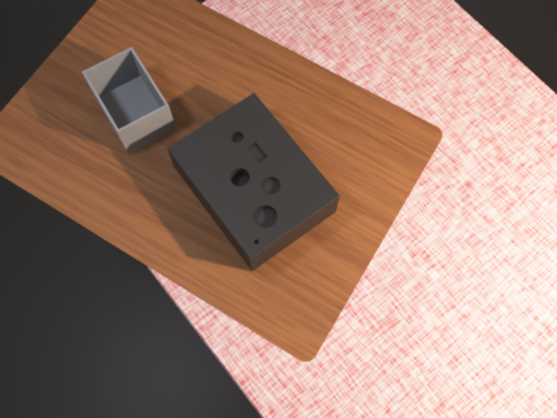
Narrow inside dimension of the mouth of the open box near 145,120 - 69 millimetres
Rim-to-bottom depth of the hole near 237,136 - 9 millimetres
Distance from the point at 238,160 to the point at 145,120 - 136 millimetres
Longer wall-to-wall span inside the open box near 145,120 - 100 millimetres
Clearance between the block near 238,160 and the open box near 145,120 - 46 millimetres
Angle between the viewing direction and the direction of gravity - 20°
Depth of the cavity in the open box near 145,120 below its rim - 65 millimetres
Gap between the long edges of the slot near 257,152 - 14 millimetres
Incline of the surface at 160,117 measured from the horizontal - 90°
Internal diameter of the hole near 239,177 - 25 millimetres
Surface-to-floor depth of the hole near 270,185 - 8 millimetres
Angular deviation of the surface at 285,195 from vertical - 90°
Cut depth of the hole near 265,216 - 11 millimetres
